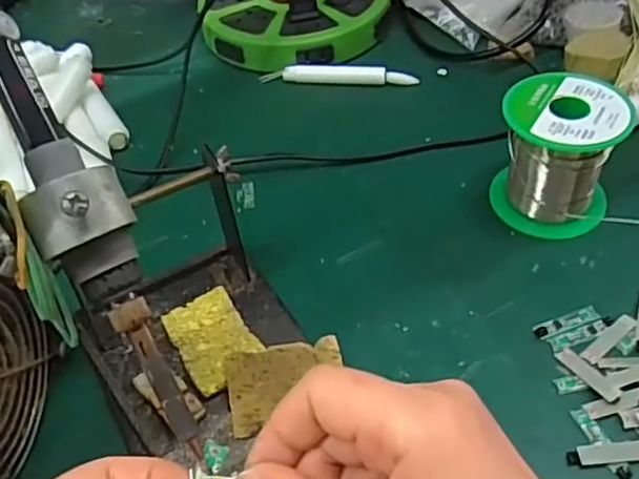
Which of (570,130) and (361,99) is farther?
(361,99)

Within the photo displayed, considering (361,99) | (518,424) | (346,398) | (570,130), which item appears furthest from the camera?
(361,99)

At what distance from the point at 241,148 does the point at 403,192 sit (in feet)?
0.39

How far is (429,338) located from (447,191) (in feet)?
0.35

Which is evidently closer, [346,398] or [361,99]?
[346,398]

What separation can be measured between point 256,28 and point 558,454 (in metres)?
0.36

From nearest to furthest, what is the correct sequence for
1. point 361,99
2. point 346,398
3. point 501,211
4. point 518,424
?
1. point 346,398
2. point 518,424
3. point 501,211
4. point 361,99

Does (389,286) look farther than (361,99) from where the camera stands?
No

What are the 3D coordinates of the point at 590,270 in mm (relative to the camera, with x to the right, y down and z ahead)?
(150, 17, 359)

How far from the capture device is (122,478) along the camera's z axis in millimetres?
224

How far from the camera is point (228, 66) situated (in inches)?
20.30

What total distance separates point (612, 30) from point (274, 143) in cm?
23.1

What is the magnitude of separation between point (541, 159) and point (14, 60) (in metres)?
0.27

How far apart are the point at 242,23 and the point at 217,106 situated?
8.0 centimetres

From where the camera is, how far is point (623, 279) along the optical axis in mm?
353

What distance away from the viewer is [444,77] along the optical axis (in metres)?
0.49

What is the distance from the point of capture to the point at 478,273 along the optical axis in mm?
363

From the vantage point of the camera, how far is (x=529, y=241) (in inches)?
14.86

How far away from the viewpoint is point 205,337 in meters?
0.33

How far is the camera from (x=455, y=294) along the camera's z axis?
14.00 inches

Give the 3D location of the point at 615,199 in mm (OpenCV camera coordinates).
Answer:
(179, -24, 391)

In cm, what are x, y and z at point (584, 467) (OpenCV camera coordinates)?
(11.8, 10.2, 28.8)

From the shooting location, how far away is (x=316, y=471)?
0.22 m
